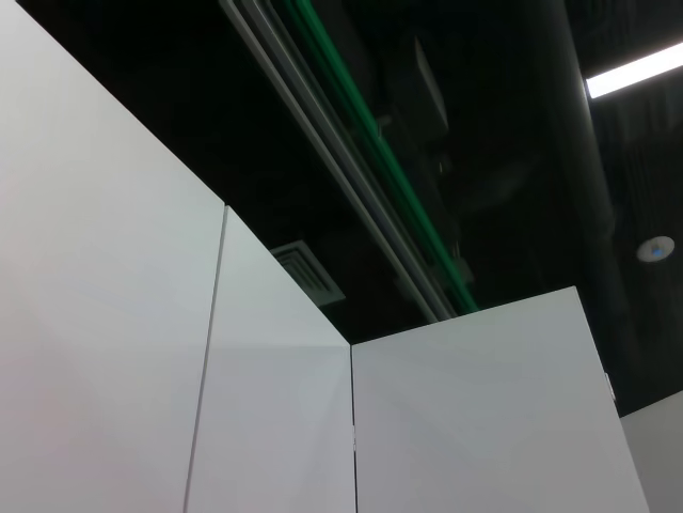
Prompt: Where along the depth axis is pixel x=391, y=90, counting from the camera (m)? Round it.
Response: 2.9m

Prompt: is the camera less than 1.5m away from pixel x=312, y=117
Reply YES or NO.
Response: NO

Prompt: How far from the camera would you say pixel x=108, y=406 is (m)? Round it.
Response: 0.6m

